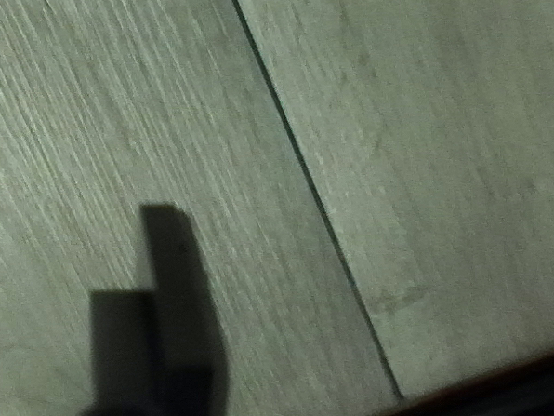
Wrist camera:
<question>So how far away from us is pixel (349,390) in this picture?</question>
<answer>Approximately 17.5 in</answer>
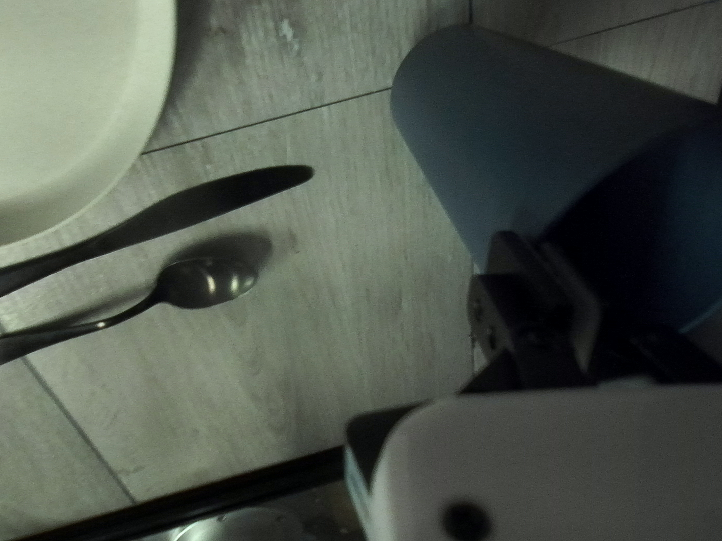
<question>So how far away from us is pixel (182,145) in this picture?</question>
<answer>Approximately 11.1 in</answer>
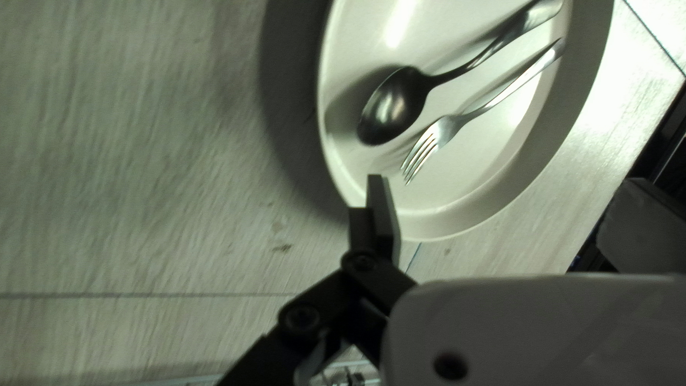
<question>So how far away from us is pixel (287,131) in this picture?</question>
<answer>Approximately 8.6 in</answer>
